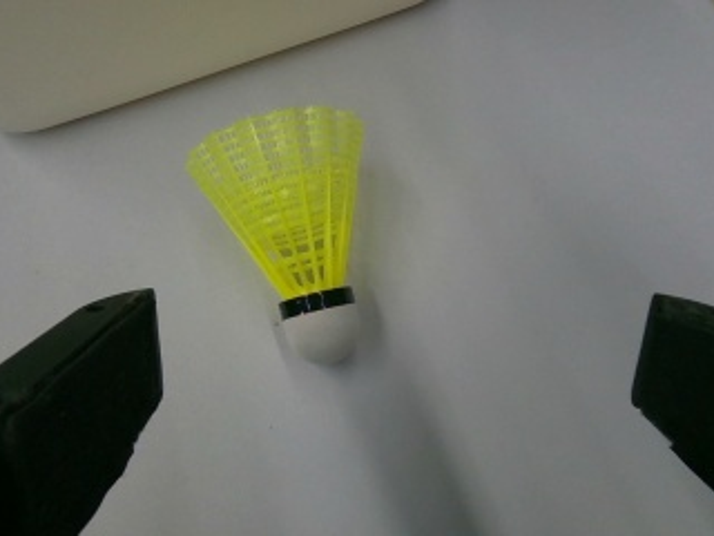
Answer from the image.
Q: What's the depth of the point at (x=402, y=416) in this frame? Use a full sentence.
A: From where the picture was taken, the point at (x=402, y=416) is about 17.0 cm away.
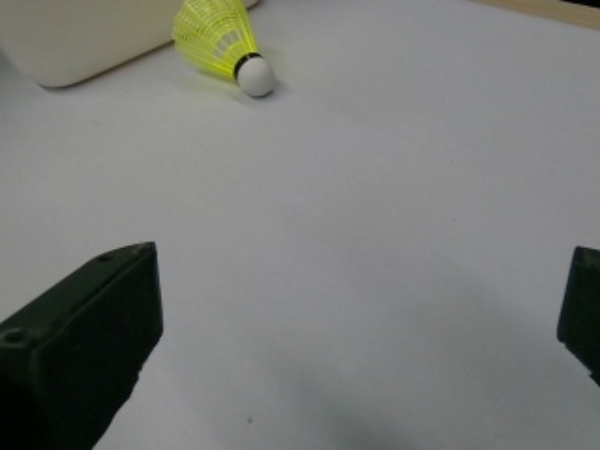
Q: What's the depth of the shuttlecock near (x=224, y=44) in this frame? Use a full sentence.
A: From where the picture was taken, the shuttlecock near (x=224, y=44) is about 29.7 cm away.
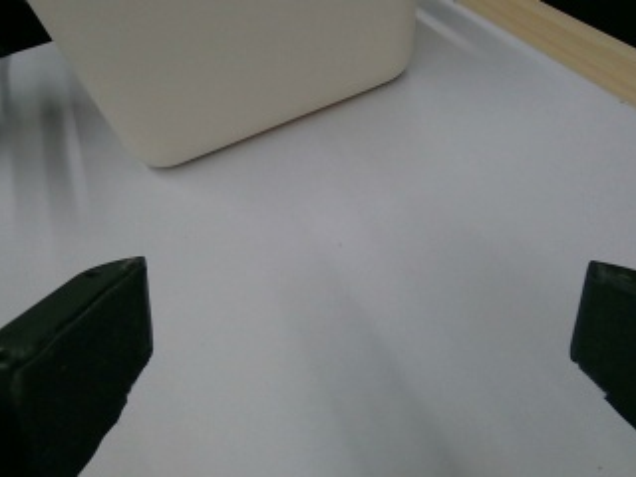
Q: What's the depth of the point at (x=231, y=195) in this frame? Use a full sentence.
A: From where the picture was taken, the point at (x=231, y=195) is about 30.9 cm away.
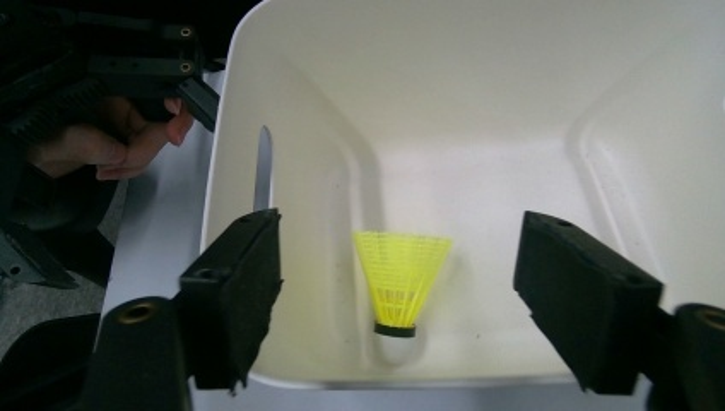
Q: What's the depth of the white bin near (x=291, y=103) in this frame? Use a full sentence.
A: From where the picture was taken, the white bin near (x=291, y=103) is about 22.7 cm away.
